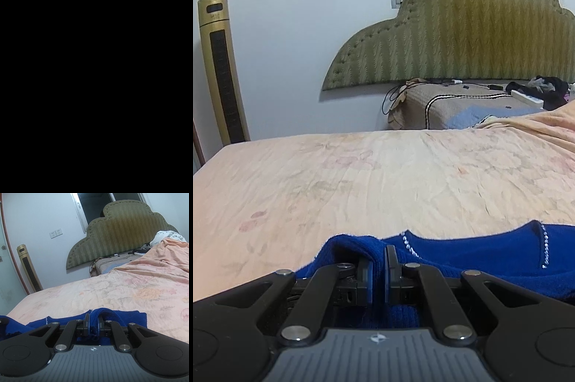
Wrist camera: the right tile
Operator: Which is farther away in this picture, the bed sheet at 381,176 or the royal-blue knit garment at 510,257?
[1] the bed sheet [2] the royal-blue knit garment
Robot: [1] the bed sheet
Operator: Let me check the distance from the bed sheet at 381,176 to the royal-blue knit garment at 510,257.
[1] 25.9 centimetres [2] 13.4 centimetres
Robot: [1] 25.9 centimetres
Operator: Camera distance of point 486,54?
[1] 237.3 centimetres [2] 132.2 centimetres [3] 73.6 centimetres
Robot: [2] 132.2 centimetres
